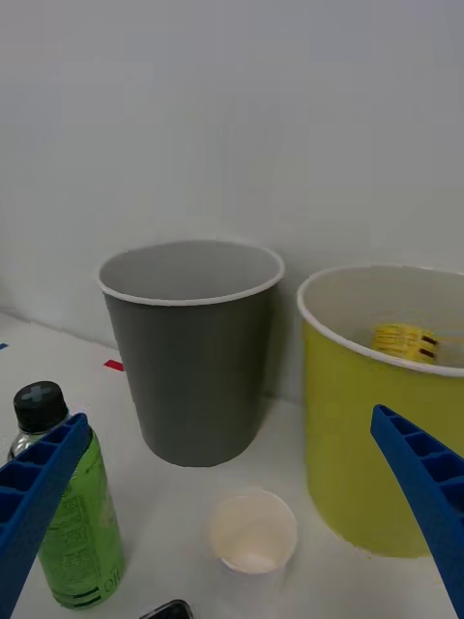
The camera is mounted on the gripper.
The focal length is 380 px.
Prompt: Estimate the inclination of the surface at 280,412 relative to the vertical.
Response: 90 degrees

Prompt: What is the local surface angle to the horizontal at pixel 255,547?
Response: 67 degrees

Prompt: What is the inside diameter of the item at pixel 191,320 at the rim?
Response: 0.186 metres

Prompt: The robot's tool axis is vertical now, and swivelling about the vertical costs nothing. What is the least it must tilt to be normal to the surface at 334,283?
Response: 75 degrees

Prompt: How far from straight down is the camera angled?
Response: 64 degrees

